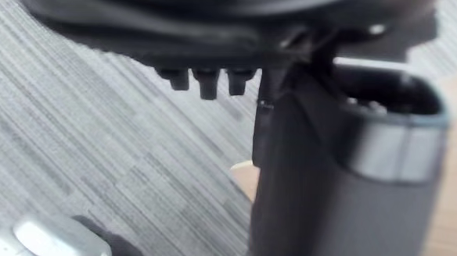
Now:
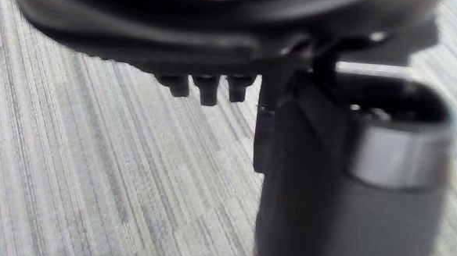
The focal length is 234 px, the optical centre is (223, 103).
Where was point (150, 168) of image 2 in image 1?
[77, 147]
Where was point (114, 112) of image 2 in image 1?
[22, 112]
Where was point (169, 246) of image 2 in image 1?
[115, 196]
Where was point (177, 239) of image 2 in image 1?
[119, 188]
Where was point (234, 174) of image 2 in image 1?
[152, 128]
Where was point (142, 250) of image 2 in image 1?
[93, 206]
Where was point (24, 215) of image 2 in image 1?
out of view
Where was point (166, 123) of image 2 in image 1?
[77, 107]
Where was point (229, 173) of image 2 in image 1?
[148, 128]
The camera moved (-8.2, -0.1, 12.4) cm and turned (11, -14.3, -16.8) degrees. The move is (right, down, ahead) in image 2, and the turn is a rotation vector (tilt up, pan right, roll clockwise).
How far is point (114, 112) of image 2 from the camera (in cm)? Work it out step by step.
Match in image 1: (22, 112)
Lens distortion: small
With the camera's turn undone = (22, 112) rotated by (-11, 14.3, 16.8) degrees = (105, 110)
Shift in x = 105 - 114 = -9 px, too small to triangulate
Depth by eye ≈ 49.1 cm
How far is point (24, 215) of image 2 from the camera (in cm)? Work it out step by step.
Match in image 1: out of view, so can't triangulate
Depth by eye ≈ 39.2 cm
